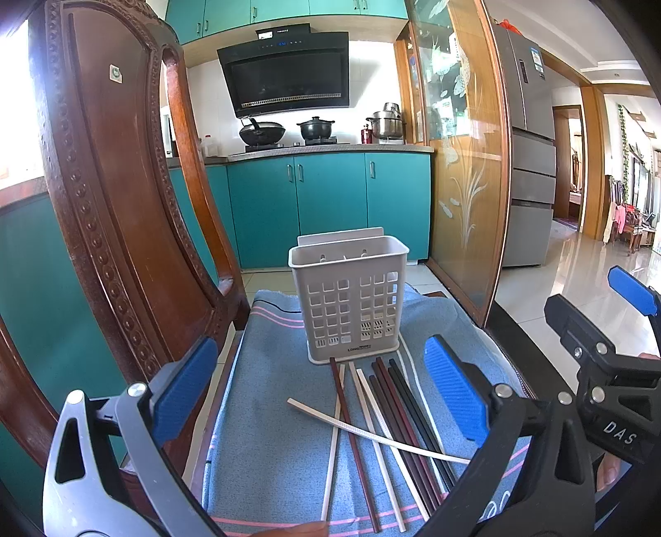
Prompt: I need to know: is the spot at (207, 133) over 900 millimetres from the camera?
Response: Yes.

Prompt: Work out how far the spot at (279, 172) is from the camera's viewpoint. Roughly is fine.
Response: 139 centimetres.

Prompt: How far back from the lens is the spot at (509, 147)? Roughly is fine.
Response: 67 centimetres.

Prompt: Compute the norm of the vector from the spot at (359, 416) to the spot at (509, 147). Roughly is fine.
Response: 100 centimetres.

